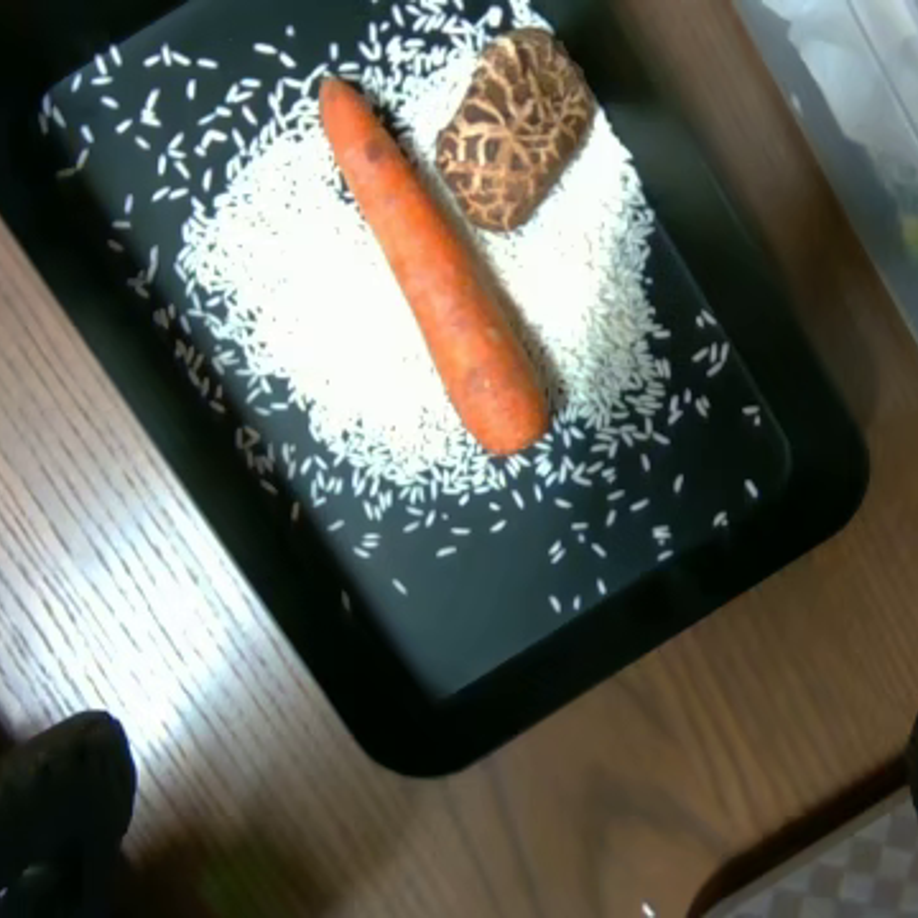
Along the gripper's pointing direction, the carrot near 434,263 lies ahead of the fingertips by 193 millimeters.
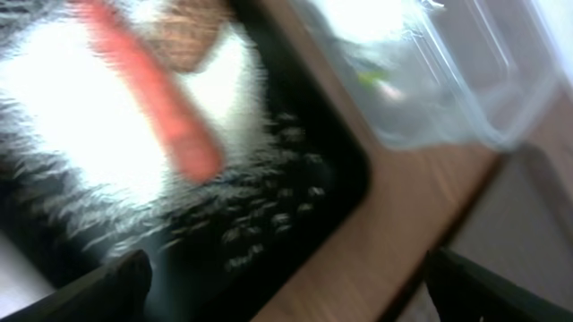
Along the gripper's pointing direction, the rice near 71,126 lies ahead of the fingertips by 87 millimeters.
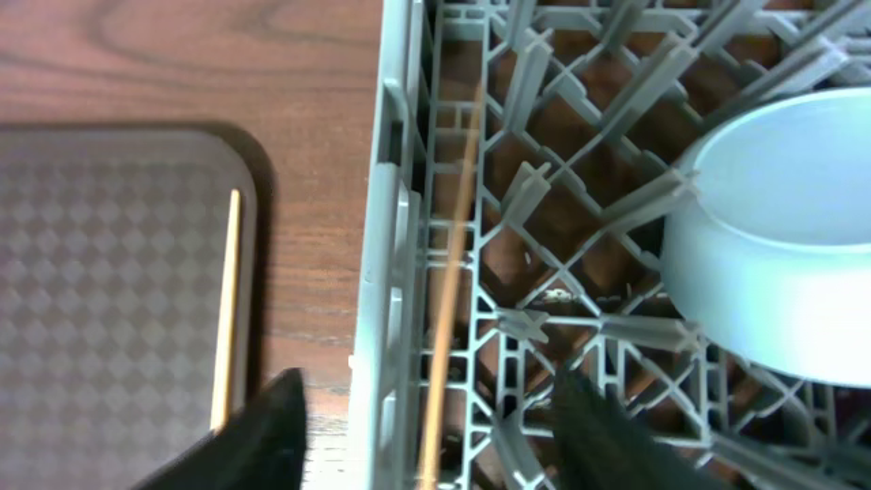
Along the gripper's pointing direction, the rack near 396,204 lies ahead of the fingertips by 80 millimeters.
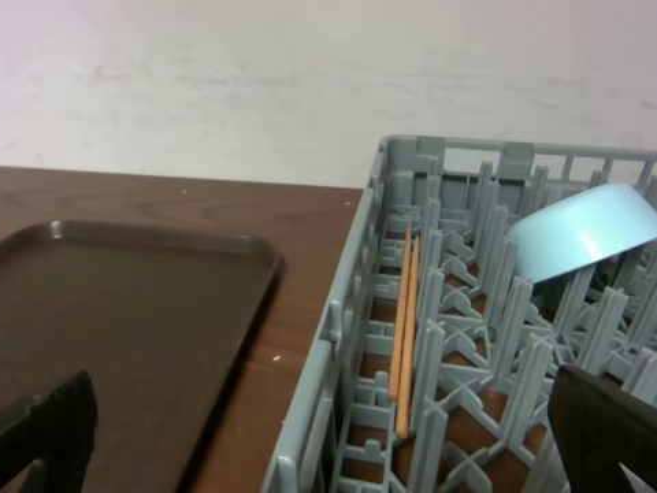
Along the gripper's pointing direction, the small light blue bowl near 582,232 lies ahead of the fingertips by 207 millimeters.
